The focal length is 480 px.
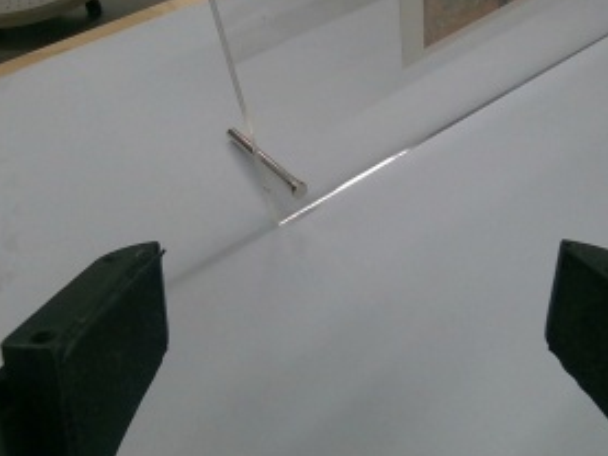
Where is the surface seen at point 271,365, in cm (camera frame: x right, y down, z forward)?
(-1.3, 5.3, 18.2)

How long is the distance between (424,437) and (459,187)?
12.1cm

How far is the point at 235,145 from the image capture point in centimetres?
26.5

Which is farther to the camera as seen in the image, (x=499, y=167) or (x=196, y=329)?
(x=499, y=167)

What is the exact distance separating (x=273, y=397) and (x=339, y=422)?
1.00 inches

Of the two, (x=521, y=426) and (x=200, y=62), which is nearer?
(x=521, y=426)

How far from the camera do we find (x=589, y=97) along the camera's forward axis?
0.877ft

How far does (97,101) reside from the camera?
303 mm

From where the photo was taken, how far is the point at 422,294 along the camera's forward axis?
0.196 meters

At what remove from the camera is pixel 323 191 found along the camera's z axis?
0.780 feet

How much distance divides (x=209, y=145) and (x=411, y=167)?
0.111 meters

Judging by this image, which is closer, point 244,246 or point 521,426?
point 521,426

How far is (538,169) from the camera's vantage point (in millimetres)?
235

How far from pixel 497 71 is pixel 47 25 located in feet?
5.748

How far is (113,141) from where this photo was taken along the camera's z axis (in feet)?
0.909

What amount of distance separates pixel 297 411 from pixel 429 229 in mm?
101

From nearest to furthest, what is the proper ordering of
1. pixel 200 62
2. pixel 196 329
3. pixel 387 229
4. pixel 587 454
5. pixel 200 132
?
pixel 587 454 < pixel 196 329 < pixel 387 229 < pixel 200 132 < pixel 200 62

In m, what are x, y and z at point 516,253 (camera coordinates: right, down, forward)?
(0.092, 0.011, 0.205)

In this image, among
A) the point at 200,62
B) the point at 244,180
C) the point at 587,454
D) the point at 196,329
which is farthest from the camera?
the point at 200,62

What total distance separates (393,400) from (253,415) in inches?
2.00

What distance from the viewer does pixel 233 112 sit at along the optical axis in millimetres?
284

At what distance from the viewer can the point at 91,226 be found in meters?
0.236

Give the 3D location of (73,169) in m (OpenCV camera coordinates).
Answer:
(-0.128, -0.032, 0.264)
